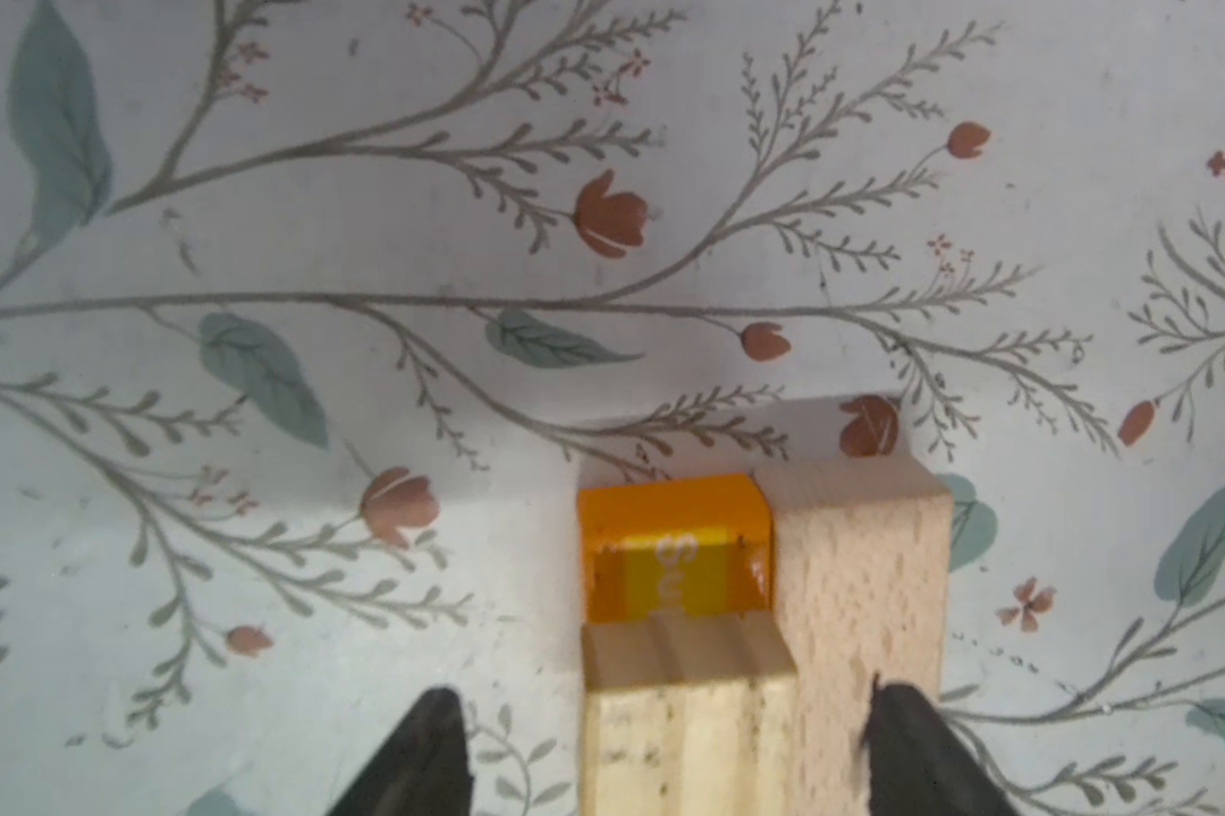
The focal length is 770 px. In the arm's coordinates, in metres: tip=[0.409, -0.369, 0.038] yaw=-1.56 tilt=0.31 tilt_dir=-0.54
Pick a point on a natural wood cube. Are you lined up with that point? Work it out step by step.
Natural wood cube: pixel (691, 690)
Where the gripper would land: (660, 688)
Gap right in the picture ≈ 0.004 m
Gap up in the picture ≈ -0.001 m
Picture right, in the arm's axes = (cos(yaw), sin(yaw)) = (cos(-1.56), sin(-1.56)) = (0.011, -1.000)
Picture up, in the arm's axes = (-sin(yaw), cos(yaw)) = (1.000, 0.011)
Move = gap right · picture right + gap up · picture up = 0.004 · (0.011, -1.000) + (-0.001) · (1.000, 0.011) = (-0.001, -0.004) m
Target = tip + move = (0.409, -0.369) + (-0.001, -0.004) = (0.408, -0.373) m
Length of the move = √((-0.001)² + (-0.004)²) = 0.004 m
Lined up (within 0.02 m)? 0.004 < 0.02, so yes
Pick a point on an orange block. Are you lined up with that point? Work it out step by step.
Orange block: pixel (676, 540)
Where the gripper would land: (660, 688)
Gap right in the picture ≈ 0.005 m
Gap up in the picture ≈ 0.012 m
Picture right, in the arm's axes = (cos(yaw), sin(yaw)) = (cos(-1.56), sin(-1.56)) = (0.011, -1.000)
Picture up, in the arm's axes = (-sin(yaw), cos(yaw)) = (1.000, 0.011)
Move = gap right · picture right + gap up · picture up = 0.005 · (0.011, -1.000) + 0.012 · (1.000, 0.011) = (0.012, -0.005) m
Target = tip + move = (0.409, -0.369) + (0.012, -0.005) = (0.421, -0.374) m
Length of the move = √(0.012² + (-0.005)²) = 0.013 m
Lined up (within 0.02 m)? 0.013 < 0.02, so yes
